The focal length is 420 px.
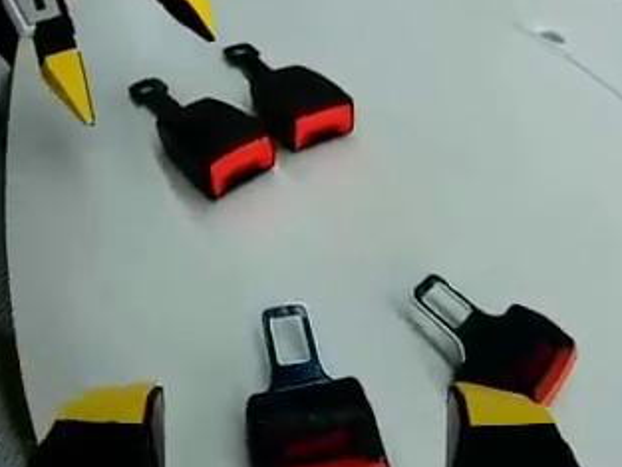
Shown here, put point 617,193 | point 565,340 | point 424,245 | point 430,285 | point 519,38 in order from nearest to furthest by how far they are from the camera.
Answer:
point 565,340 → point 430,285 → point 424,245 → point 617,193 → point 519,38

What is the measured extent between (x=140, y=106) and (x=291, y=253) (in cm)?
19.3

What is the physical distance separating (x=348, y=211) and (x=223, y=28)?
28.7cm

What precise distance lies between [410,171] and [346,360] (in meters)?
0.142

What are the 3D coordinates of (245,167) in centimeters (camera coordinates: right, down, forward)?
(-3.9, -3.9, 24.8)

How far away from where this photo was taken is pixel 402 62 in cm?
37.9

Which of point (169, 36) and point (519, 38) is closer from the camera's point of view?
point (169, 36)

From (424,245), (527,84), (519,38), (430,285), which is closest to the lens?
(430,285)

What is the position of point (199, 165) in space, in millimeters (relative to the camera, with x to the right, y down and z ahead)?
(-64, -39, 236)

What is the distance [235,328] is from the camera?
7.90 inches

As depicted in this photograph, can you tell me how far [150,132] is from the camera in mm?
296

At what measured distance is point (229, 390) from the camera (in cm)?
18.0

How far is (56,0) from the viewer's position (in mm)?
190

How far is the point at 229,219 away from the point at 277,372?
3.97 inches

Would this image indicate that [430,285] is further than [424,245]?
No

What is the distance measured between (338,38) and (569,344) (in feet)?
1.175

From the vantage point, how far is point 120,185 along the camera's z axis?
0.258 meters

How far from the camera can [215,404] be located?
0.577 feet

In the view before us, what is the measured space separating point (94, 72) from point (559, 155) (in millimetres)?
434

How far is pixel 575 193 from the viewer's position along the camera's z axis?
10.98 inches

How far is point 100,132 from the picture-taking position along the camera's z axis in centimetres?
29.4

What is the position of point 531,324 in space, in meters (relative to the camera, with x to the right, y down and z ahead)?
(0.103, 0.043, 0.176)

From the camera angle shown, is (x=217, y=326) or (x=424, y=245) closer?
(x=217, y=326)
